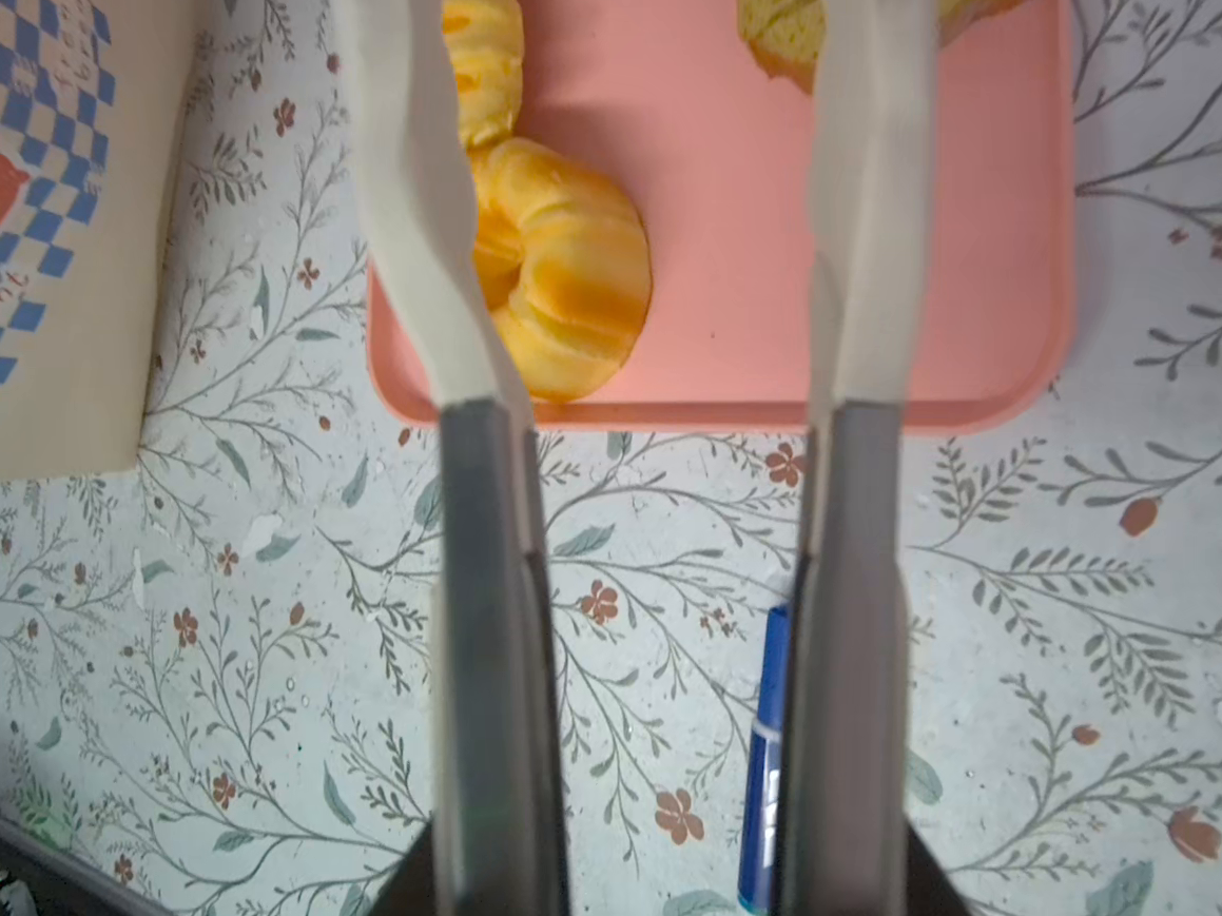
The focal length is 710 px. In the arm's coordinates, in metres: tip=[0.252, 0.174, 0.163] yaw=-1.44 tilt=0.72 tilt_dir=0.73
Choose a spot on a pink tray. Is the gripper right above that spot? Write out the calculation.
Pink tray: at (652, 100)
Going straight down, the gripper lands at: (662, 779)
Error right in the picture ≈ -0.071 m
Error up in the picture ≈ 0.166 m
Picture right, in the arm's axes = (cos(yaw), sin(yaw)) = (cos(-1.44), sin(-1.44)) = (0.130, -0.991)
Picture up, in the arm's axes = (-sin(yaw), cos(yaw)) = (0.991, 0.130)
Move = error right × picture right + error up × picture up = -0.071 × (0.130, -0.991) + 0.166 × (0.991, 0.130) = (0.155, 0.092) m
Goal = tip + move = (0.252, 0.174) + (0.155, 0.092) = (0.407, 0.266) m
Length of the move = √(0.155² + 0.092²) = 0.180 m
Lined up (within 0.02 m)? 0.180 ≥ 0.02, so no
